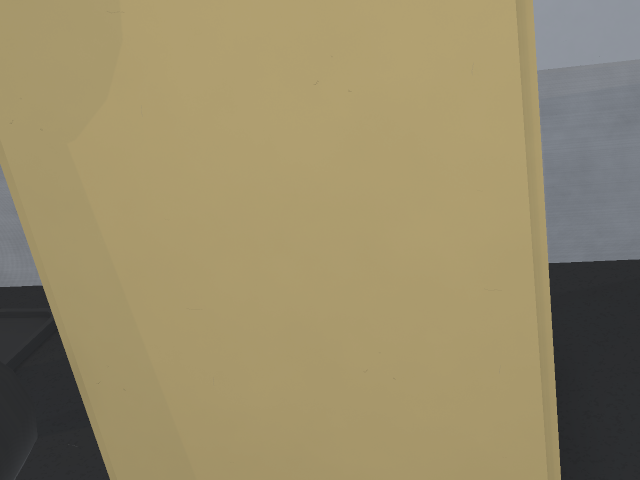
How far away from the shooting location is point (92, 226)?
415 mm

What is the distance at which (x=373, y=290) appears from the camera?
40.3 cm

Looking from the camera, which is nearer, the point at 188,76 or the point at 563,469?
the point at 188,76

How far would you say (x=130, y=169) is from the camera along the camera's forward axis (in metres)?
0.397

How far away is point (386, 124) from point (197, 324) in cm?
15.3

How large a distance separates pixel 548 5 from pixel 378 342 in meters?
2.838

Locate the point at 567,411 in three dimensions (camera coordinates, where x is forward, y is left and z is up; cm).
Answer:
(55.2, -17.2, -11.9)

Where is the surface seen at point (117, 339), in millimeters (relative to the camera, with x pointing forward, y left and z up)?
(444, 113, -55)

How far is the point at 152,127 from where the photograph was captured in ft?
1.263

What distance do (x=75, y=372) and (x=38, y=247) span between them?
3.25 inches

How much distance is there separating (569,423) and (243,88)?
0.331m

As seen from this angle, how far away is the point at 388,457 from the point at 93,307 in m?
0.184

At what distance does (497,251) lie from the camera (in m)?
0.382

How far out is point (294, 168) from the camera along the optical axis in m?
0.381

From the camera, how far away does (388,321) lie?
1.341 feet

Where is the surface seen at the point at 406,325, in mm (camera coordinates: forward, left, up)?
(408, -44, -44)

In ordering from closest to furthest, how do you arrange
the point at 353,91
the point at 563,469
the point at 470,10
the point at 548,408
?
1. the point at 470,10
2. the point at 353,91
3. the point at 548,408
4. the point at 563,469

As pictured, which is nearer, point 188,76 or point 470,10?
point 470,10

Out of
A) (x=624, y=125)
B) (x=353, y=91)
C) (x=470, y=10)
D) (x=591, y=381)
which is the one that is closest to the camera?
(x=470, y=10)

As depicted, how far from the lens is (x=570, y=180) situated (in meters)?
1.040

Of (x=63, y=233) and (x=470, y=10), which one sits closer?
(x=470, y=10)

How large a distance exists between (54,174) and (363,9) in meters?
0.179

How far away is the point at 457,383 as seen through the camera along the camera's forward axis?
16.44 inches
